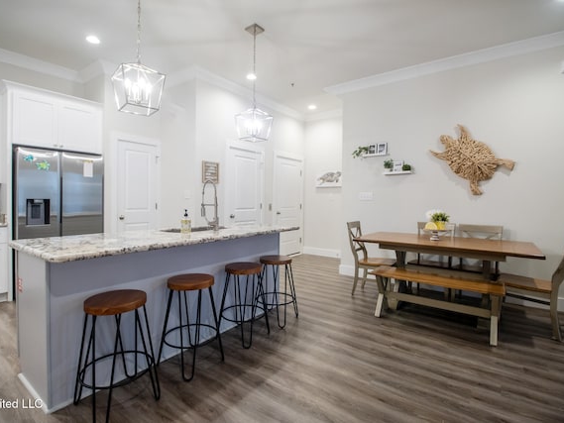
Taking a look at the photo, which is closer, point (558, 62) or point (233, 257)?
point (233, 257)

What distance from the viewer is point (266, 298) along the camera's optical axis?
3348 millimetres

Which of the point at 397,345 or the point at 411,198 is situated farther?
the point at 411,198

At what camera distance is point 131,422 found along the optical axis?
66.1 inches

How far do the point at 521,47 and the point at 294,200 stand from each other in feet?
13.7

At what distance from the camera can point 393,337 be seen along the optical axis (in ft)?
9.31

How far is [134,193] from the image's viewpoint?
4583 mm

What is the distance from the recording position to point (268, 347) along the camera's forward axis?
2599mm

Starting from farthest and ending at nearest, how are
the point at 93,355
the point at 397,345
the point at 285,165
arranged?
the point at 285,165
the point at 397,345
the point at 93,355

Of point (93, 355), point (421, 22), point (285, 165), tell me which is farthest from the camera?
point (285, 165)

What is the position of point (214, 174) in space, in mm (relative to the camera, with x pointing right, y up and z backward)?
(-1037, 562, -4661)

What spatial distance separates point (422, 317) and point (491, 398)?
4.37 feet

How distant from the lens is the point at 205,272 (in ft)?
8.66

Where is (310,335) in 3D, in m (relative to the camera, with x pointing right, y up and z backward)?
(0.26, -1.14, -2.84)

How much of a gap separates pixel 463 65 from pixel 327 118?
2803 millimetres

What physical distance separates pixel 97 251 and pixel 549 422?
2.75 meters

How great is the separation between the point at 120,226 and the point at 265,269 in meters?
2.45

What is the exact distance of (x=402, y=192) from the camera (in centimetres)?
451

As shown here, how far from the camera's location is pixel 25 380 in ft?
6.49

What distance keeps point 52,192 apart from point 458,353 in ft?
15.3

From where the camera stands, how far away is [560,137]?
11.7 ft

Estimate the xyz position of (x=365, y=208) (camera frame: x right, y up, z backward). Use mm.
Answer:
(1297, 46, -4833)
